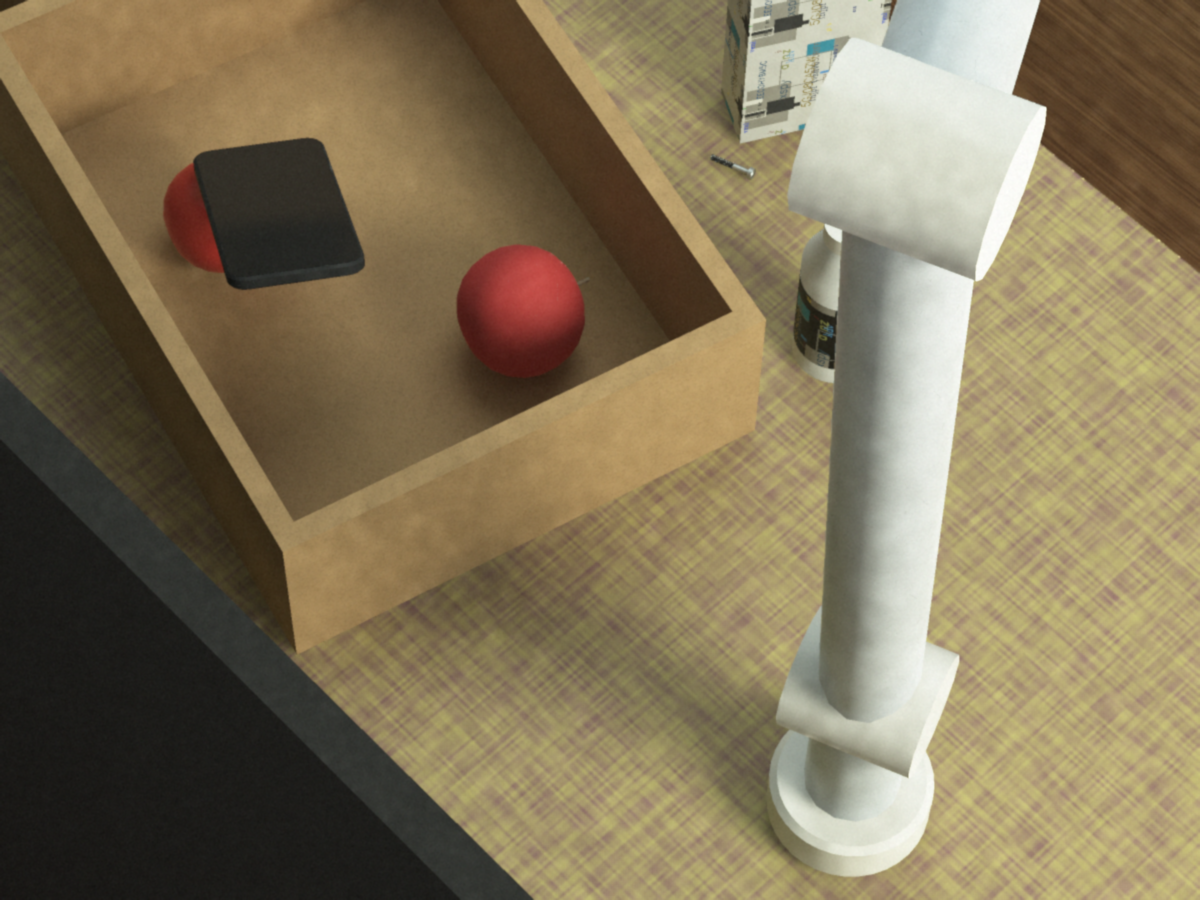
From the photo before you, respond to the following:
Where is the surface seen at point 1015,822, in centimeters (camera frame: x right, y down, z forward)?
(22.8, 20.4, 190.5)

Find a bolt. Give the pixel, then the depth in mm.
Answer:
[734, 166], 2117 mm

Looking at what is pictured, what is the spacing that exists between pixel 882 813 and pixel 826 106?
705 mm

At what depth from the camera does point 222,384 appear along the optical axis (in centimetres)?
203.7

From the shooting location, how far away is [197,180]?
201.3 centimetres

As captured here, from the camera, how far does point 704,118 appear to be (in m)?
2.141

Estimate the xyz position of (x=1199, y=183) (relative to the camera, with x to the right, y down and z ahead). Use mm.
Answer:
(449, -200, 2605)

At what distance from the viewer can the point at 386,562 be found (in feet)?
6.296

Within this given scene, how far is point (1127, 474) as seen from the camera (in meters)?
2.017

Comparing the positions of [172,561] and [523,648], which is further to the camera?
[523,648]

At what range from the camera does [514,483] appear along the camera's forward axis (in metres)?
1.924

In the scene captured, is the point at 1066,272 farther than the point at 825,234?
Yes

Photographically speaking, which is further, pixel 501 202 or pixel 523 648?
pixel 501 202

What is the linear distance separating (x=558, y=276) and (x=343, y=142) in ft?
0.678

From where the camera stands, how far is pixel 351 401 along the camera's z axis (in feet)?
6.666

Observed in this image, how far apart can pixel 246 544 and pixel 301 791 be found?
0.574 meters

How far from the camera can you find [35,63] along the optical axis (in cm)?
205.8

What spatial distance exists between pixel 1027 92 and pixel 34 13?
3.127 feet
